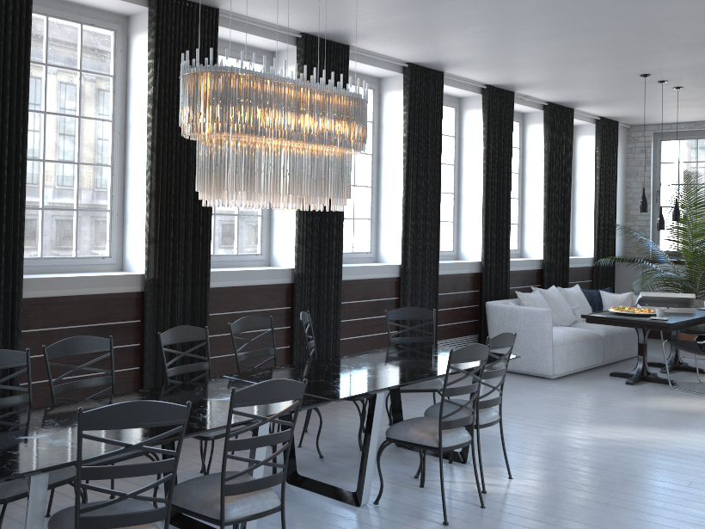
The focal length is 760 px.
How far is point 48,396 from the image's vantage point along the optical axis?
17.0ft

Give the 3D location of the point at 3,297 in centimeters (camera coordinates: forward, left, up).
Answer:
(485, 222, -21)

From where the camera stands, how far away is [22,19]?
478 cm

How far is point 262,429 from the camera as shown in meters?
3.67

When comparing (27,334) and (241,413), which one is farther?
(27,334)

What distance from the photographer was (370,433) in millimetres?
4351

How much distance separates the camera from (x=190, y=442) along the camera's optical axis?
5625mm

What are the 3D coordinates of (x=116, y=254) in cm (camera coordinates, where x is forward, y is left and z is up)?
(586, 182, 8)

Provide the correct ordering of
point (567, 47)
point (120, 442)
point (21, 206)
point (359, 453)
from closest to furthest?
point (120, 442) → point (21, 206) → point (359, 453) → point (567, 47)

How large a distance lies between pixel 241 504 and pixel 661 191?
10572mm

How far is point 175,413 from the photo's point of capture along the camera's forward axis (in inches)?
112

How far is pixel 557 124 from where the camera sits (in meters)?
10.2

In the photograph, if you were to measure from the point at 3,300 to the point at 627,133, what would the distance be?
10192 mm

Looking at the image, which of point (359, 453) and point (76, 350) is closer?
point (76, 350)

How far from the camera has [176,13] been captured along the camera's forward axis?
5640 mm

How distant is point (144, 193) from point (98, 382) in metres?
1.84

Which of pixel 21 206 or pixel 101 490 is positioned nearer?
pixel 101 490

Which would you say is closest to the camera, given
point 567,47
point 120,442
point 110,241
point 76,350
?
point 120,442

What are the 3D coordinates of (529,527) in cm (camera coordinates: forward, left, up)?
(419, -95, -140)

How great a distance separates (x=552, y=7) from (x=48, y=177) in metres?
3.98

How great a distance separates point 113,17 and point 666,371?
6944 millimetres

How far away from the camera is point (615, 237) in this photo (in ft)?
38.7

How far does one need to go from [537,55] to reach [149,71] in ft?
12.6
